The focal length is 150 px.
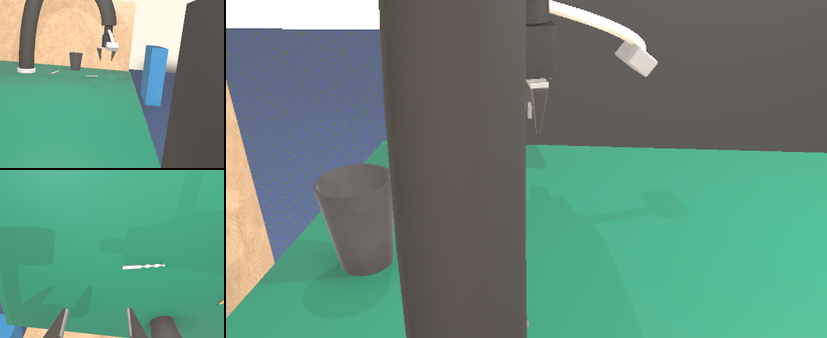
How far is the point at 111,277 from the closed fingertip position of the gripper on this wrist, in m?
0.109

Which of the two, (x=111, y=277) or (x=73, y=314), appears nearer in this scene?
(x=111, y=277)

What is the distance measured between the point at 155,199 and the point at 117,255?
0.285ft

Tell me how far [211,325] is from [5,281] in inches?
17.50

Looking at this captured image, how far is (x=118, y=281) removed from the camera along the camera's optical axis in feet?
0.798

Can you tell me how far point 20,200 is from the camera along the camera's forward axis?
6.21 inches

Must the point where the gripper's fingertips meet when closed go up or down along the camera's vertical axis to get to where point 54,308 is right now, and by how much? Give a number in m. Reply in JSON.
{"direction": "down", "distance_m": 0.059}

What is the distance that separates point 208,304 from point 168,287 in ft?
0.363

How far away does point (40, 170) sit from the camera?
14.0cm

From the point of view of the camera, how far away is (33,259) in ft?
0.688

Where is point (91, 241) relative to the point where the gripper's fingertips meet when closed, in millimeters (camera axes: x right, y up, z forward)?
(-14, 64, 64)

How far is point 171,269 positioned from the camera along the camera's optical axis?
0.753 ft

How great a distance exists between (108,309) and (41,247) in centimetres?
17.9

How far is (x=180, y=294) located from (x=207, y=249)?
0.338 ft

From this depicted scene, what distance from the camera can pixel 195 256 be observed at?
21.3 centimetres

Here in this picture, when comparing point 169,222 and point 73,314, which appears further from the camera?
point 73,314

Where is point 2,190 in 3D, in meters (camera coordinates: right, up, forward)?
(-0.111, 0.065, 0.151)

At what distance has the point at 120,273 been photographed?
23.2 cm

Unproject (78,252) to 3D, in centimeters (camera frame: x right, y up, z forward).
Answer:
(-4.7, 0.2, 20.4)

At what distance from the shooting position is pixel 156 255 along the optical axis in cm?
21.0

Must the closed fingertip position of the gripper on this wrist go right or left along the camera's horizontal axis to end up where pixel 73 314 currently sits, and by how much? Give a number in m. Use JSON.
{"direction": "left", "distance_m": 0.068}

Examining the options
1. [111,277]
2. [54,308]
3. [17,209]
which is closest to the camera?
[17,209]

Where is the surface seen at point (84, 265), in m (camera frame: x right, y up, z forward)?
(-0.040, -0.017, 0.219)

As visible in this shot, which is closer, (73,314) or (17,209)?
(17,209)

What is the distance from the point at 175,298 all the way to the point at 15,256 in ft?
0.902

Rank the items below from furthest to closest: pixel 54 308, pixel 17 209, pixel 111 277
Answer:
pixel 54 308 → pixel 111 277 → pixel 17 209

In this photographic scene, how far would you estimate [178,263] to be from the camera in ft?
0.726
